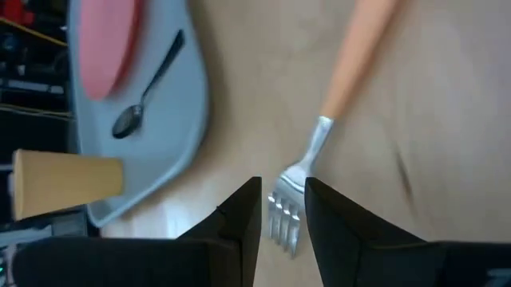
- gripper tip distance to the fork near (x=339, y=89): 65 millimetres.
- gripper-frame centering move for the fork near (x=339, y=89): Right 33 millimetres and up 37 millimetres.
